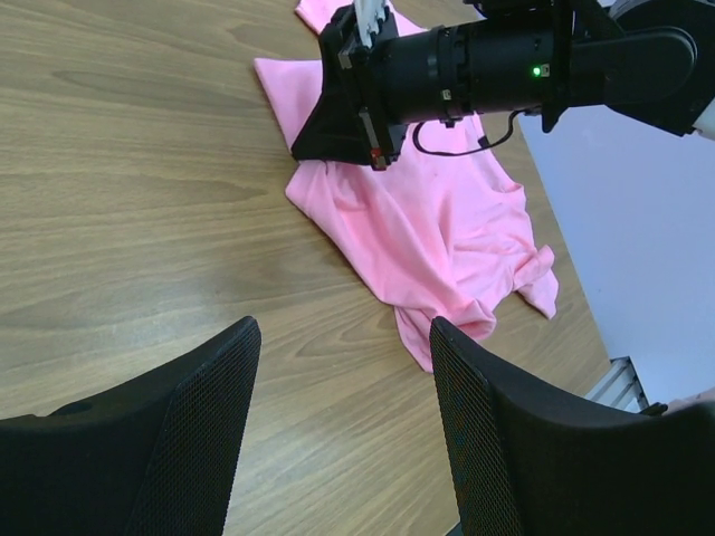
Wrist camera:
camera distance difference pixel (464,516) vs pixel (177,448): 2.1 centimetres.
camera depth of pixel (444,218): 50.6 centimetres.
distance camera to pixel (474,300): 41.5 centimetres.
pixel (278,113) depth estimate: 37.9 centimetres.
